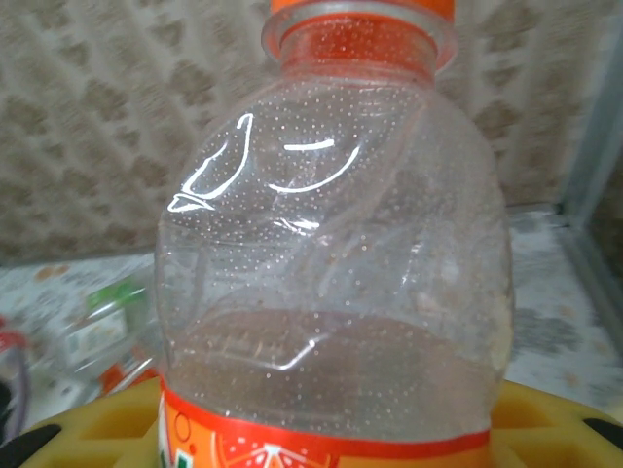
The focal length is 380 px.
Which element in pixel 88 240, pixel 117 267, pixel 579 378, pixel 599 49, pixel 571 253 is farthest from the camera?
pixel 88 240

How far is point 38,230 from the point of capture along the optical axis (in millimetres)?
781

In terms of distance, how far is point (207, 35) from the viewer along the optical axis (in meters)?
0.49

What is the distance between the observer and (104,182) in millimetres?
679

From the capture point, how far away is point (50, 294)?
730 millimetres

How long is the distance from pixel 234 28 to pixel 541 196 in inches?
22.28

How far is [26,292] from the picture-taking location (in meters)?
0.75

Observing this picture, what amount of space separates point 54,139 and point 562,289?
81.5 centimetres

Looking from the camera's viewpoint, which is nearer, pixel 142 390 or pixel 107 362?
pixel 142 390

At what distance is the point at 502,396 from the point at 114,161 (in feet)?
2.31

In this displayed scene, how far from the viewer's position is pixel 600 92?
0.51 meters

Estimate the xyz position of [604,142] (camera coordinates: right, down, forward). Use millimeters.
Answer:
(420, -131, 543)

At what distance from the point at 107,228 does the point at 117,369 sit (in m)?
0.35

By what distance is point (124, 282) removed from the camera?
0.63 metres

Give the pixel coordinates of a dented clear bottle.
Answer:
[331, 264]

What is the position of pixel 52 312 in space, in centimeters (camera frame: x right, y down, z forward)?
(-48.6, 14.6, 69.6)

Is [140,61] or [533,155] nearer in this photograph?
[140,61]

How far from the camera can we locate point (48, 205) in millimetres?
726
